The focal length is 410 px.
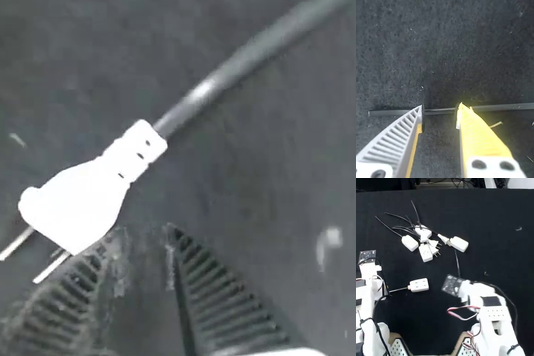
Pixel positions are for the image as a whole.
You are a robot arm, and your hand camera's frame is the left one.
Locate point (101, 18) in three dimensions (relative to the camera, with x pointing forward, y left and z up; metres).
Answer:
(0.106, 0.019, 0.041)

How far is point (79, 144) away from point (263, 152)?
6.0cm

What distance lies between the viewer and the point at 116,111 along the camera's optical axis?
4.49 inches

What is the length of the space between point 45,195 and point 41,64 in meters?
0.034

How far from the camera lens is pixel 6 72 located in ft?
0.331

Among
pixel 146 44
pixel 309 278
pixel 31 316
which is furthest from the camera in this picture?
pixel 309 278

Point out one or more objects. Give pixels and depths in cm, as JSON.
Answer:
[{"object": "white two-prong plug", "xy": [77, 205], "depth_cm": 11.6}]

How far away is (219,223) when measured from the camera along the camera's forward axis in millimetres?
138

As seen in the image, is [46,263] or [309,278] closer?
[46,263]

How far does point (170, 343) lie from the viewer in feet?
0.465

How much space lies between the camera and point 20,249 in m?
0.114

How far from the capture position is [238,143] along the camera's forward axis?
132 mm

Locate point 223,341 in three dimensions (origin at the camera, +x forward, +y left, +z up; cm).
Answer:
(8.6, -0.9, -3.4)

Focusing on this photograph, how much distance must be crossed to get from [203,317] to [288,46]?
85mm

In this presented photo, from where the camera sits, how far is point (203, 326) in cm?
9.0

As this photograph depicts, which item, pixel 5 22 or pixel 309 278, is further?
pixel 309 278

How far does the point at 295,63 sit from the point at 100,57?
61 mm

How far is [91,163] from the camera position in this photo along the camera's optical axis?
0.377 feet
